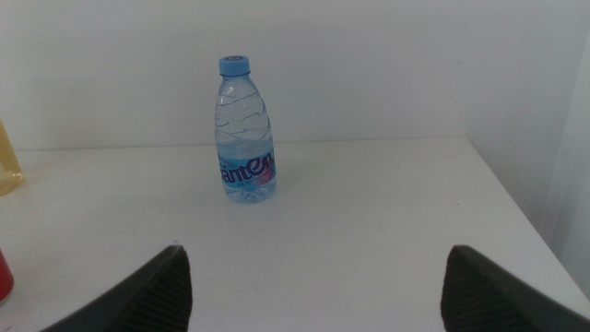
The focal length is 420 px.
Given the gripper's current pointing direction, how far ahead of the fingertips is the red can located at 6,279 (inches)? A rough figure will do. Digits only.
8
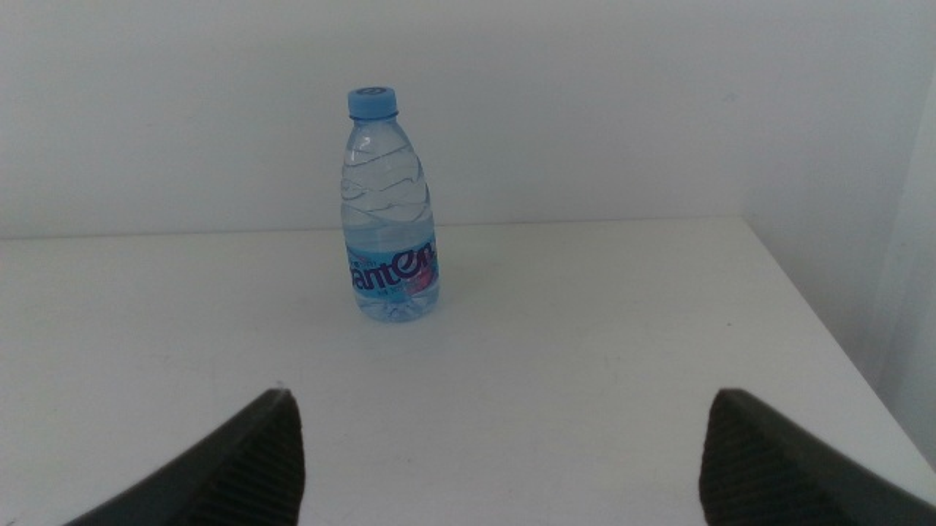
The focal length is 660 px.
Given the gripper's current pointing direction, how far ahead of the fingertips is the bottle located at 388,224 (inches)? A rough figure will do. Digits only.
13
